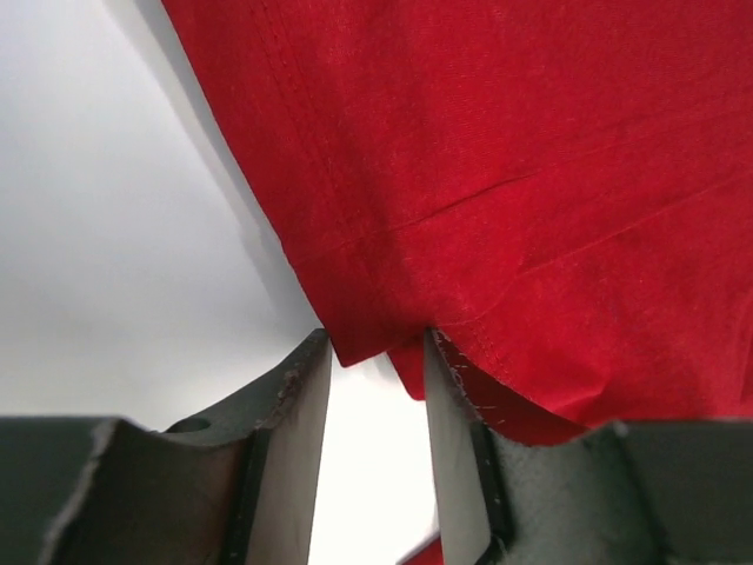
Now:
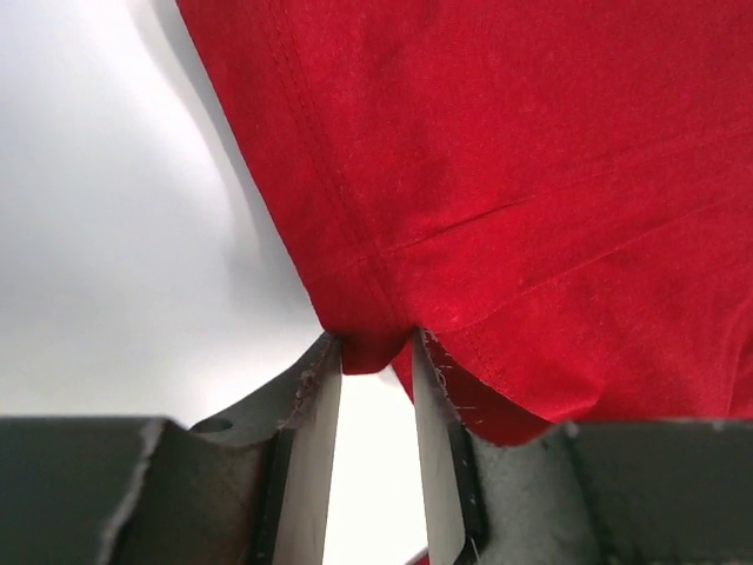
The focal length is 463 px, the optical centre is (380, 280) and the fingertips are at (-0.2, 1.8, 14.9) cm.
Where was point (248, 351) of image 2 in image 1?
[240, 356]
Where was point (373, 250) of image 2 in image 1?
[363, 231]
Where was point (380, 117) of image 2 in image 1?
[372, 78]
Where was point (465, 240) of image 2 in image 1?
[465, 219]
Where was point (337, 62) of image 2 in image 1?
[323, 14]
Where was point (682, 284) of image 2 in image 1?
[696, 265]
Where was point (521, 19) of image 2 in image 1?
out of view
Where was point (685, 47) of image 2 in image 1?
[706, 4]
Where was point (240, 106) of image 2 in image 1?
[212, 64]
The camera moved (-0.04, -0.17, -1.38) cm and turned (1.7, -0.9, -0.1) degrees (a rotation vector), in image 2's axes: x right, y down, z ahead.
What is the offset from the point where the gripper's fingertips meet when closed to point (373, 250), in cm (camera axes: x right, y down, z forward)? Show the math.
Match in image 1: (363, 231)
Lens distortion: small
Without the rotation = (363, 231) rotated by (-1.7, 0.9, 0.1) degrees = (370, 245)
Shift in y = 245 - 250 = -5 px, too small to triangulate
Depth by eye ≈ 15.1 cm
Right of the camera = (x - centre x) · depth / focal length = (373 - 380) · 15.1 / 463 = -0.2 cm
Down from the camera = (y - centre y) · depth / focal length = (250 - 280) · 15.1 / 463 = -1.0 cm
From the fingertips = (right, down, depth) - fingertips = (-0.2, -1.0, 15.1) - (-0.2, 1.8, 14.9) = (0.0, -2.8, 0.2) cm
Between the fingers? no
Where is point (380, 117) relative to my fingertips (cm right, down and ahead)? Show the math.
Match in image 1: (372, 78)
Lens distortion: small
Without the rotation = (372, 78) rotated by (-1.7, 0.9, 0.1) degrees = (380, 94)
Shift in y = 94 - 117 = -23 px
Pixels from centre = 94 - 280 = -186 px
Depth = (focal length · move down - pixels from centre · move ahead) / shift = (463 · (-0.17) - (-186) · (-1.38)) / (-23) = (-78.71 - 256.68) / (-23) = -335.39 / (-23) = 14.6 cm
Right of the camera = (x - centre x) · depth / focal length = (380 - 380) · 14.6 / 463 = 0.0 cm
Down from the camera = (y - centre y) · depth / focal length = (117 - 280) · 14.6 / 463 = -5.1 cm
From the fingertips = (right, down, depth) - fingertips = (0.0, -5.1, 14.6) - (-0.2, 1.8, 14.9) = (0.2, -6.9, -0.3) cm
Between the fingers? no
